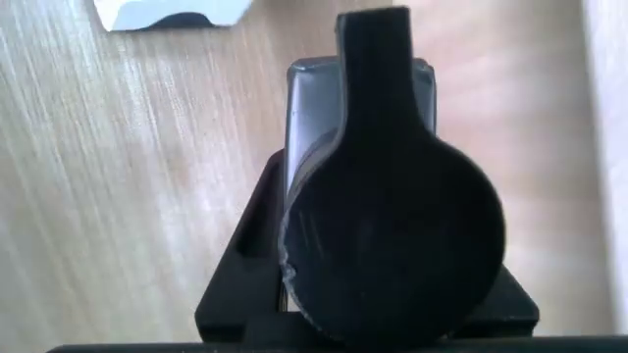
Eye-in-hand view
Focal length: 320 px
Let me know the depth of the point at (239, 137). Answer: I'd estimate 11.9 inches.
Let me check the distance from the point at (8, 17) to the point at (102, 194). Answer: Around 5.1 inches, point to point.
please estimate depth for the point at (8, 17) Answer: 8.2 inches from the camera.
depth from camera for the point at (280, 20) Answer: Around 13.1 inches.
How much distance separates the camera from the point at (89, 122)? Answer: The camera is 9.1 inches from the point at (89, 122).
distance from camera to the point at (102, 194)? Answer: It's roughly 9.3 inches from the lens.
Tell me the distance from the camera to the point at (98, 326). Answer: 9.1 inches.
